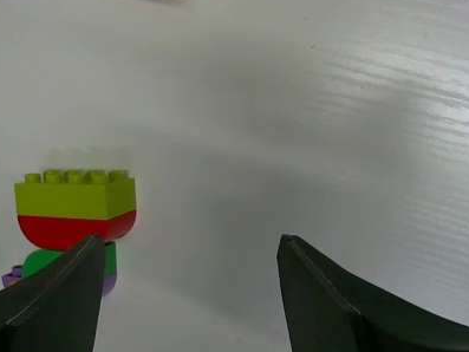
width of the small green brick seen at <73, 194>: 27 mm.
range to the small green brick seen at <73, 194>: 255 mm.
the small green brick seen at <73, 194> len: 69 mm.
